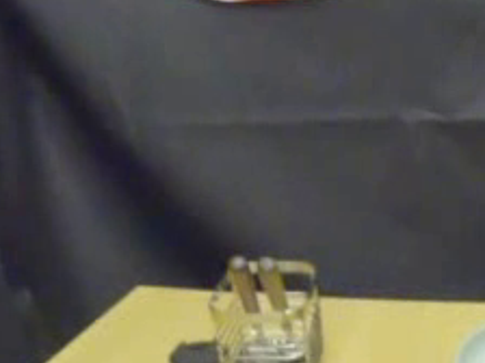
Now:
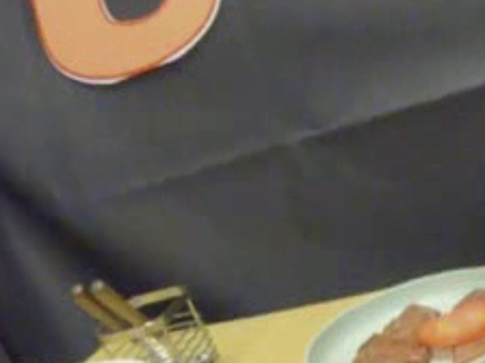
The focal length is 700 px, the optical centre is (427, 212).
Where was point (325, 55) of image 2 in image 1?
[476, 42]
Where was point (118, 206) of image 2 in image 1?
[183, 141]
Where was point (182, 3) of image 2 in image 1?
out of view
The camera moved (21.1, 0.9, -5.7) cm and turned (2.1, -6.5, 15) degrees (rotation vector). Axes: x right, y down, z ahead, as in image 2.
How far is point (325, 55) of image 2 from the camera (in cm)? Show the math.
In image 1: (476, 42)
Lens distortion: too large to triangulate
Depth: about 82.8 cm
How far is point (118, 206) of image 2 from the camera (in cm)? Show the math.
In image 1: (183, 141)
Lens distortion: too large to triangulate
Depth: about 89.6 cm
